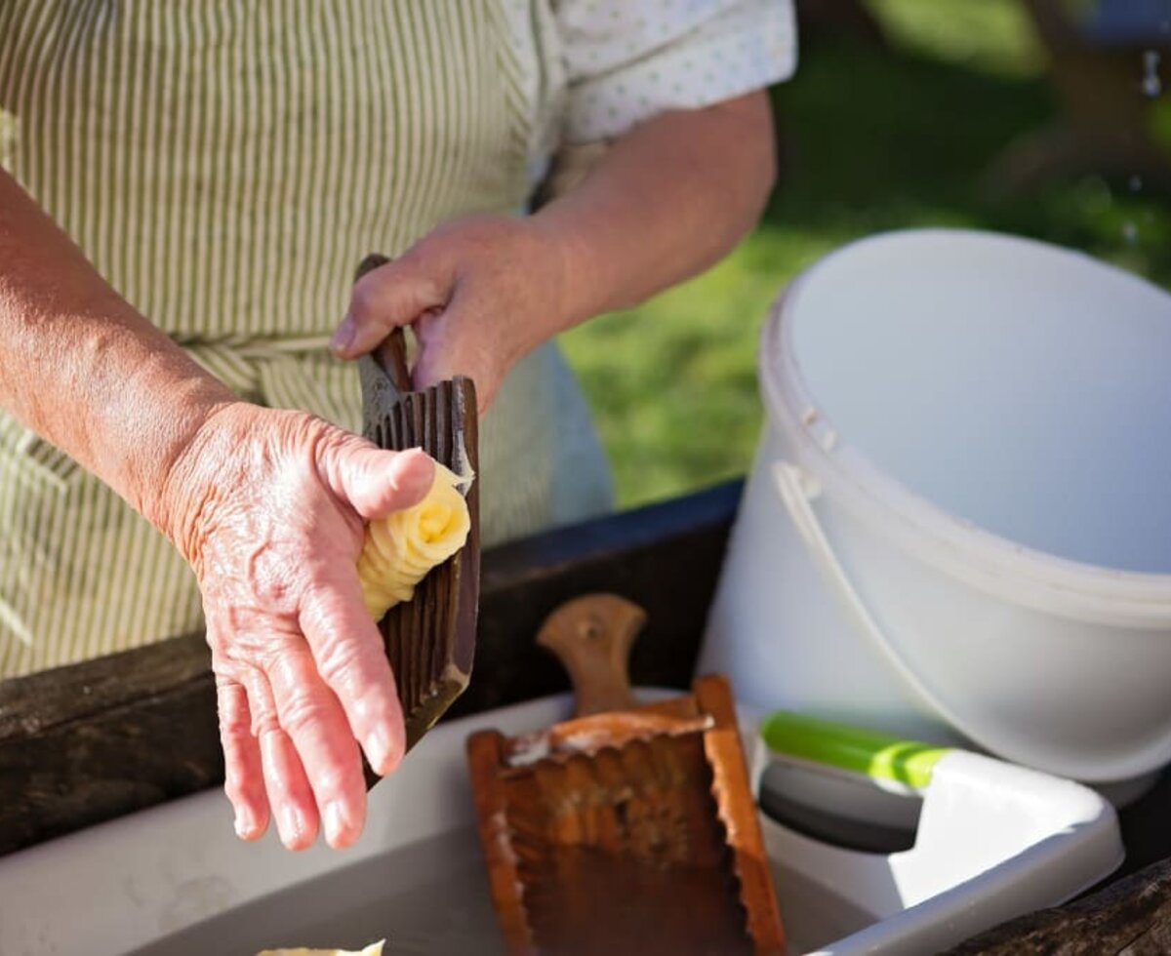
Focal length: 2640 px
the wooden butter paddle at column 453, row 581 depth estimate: 1.10 m.
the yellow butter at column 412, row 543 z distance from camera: 1.09 m.
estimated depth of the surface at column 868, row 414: 1.47 m.
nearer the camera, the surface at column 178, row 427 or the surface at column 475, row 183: The surface at column 178, row 427.
